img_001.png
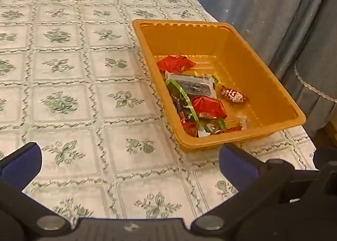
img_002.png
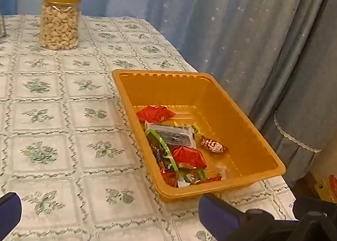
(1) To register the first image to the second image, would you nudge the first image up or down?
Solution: Down
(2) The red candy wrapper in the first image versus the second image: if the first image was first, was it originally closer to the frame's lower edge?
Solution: No
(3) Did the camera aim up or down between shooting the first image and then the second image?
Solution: Up
